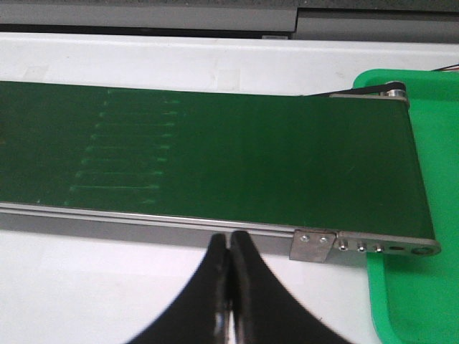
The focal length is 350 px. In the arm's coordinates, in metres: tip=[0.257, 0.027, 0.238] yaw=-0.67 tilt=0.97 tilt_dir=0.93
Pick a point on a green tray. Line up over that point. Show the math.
Green tray: at (413, 292)
Going straight down, the gripper lands at: (245, 341)
Gap right in the picture ≈ 0.152 m
Gap up in the picture ≈ 0.049 m
Picture right, in the arm's axes = (cos(yaw), sin(yaw)) = (cos(-0.67), sin(-0.67)) = (0.784, -0.621)
Picture up, in the arm's axes = (-sin(yaw), cos(yaw)) = (0.621, 0.784)
Move = gap right × picture right + gap up × picture up = 0.152 × (0.784, -0.621) + 0.049 × (0.621, 0.784) = (0.150, -0.056) m
New position = tip + move = (0.257, 0.027) + (0.150, -0.056) = (0.407, -0.029) m
Distance to move = √(0.150² + (-0.056)²) = 0.160 m
Lined up before moving (within 0.02 m)? 0.160 ≥ 0.02, so no
